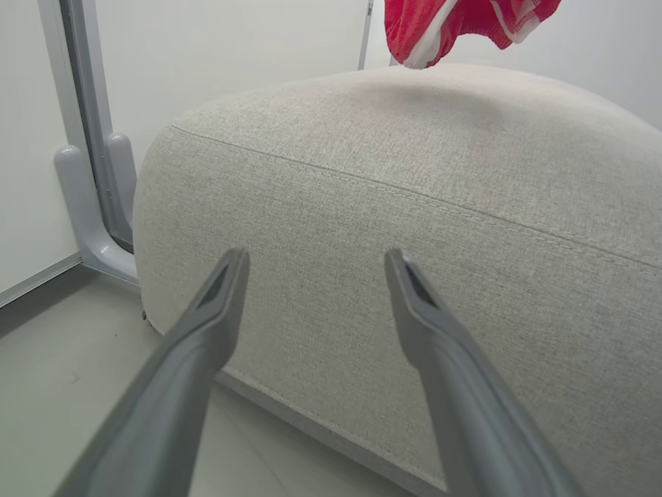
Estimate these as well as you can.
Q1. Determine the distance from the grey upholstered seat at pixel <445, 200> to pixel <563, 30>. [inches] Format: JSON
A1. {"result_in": 42.1}

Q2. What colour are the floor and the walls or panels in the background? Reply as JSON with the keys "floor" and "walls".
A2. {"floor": "grey", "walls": "white"}

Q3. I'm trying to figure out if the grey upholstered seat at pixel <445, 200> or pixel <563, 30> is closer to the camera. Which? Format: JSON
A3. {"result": "grey upholstered seat at pixel <445, 200>"}

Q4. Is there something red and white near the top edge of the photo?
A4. Yes, a red and white item is partly visible at the top.

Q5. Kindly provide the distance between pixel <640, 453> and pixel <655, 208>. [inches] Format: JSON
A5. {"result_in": 5.6}

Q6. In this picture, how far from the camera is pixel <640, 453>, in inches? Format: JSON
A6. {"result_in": 7.9}

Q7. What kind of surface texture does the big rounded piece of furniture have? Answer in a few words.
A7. Woven, flecked fabric

